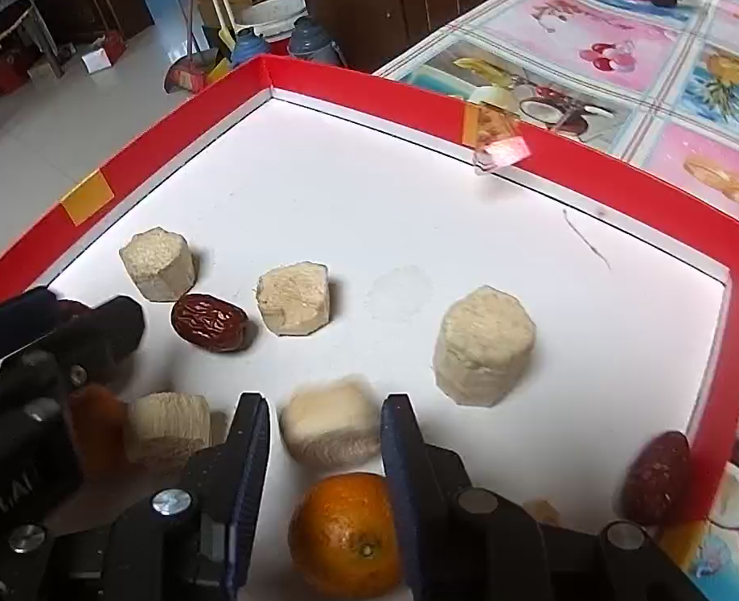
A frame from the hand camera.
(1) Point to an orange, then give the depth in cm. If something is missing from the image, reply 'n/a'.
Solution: [344, 537], 10.1 centimeters
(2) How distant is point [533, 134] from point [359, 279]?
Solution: That's roughly 9.1 centimeters.
